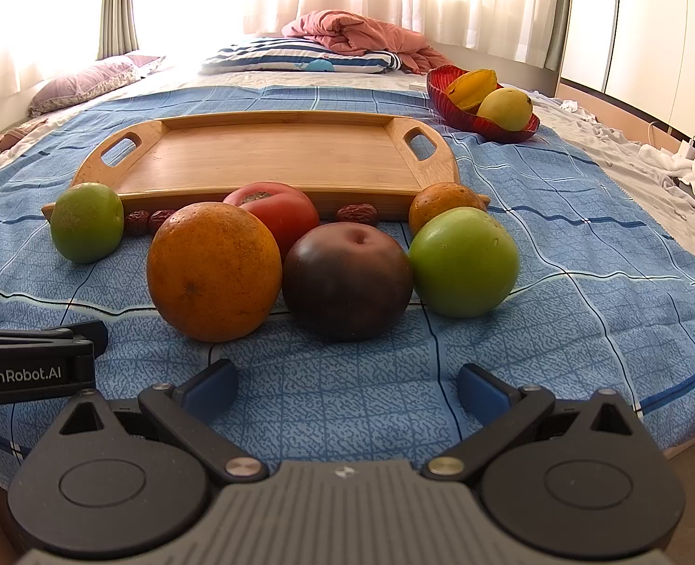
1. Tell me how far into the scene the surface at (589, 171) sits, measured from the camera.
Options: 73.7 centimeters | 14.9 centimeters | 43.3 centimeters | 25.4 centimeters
43.3 centimeters
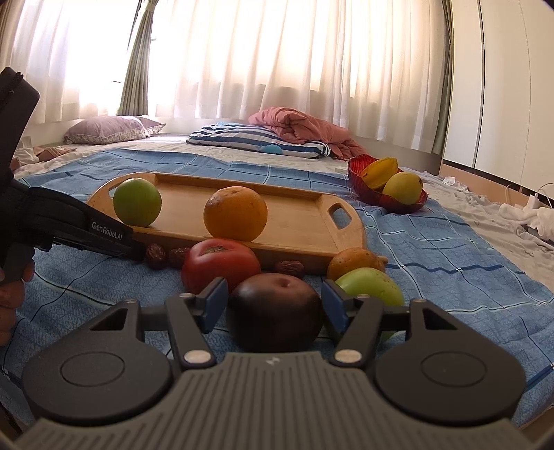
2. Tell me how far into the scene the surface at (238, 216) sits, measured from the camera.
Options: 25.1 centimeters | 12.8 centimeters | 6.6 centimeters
25.1 centimeters
